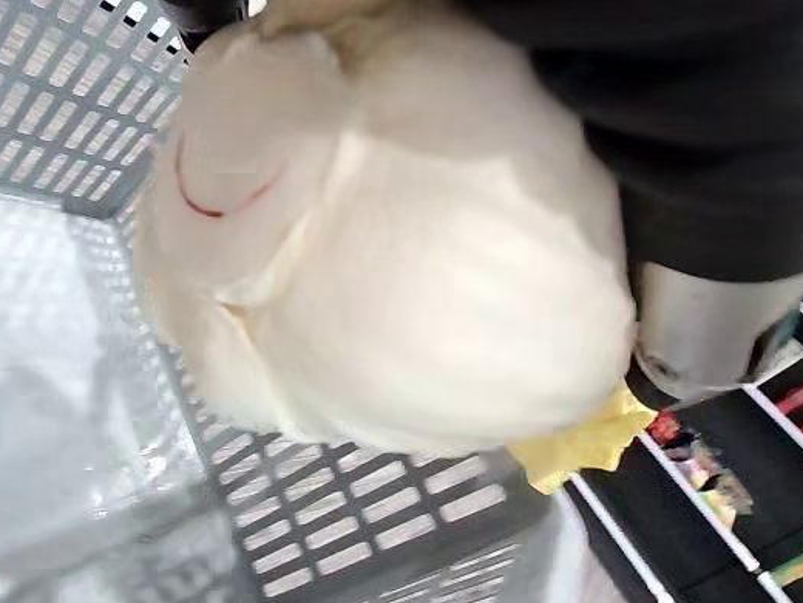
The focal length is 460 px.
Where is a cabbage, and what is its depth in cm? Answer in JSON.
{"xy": [386, 277], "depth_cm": 6.6}
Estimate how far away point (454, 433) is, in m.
0.077
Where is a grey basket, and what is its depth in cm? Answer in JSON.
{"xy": [0, 79], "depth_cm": 23.7}
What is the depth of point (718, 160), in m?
0.051
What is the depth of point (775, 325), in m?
0.069
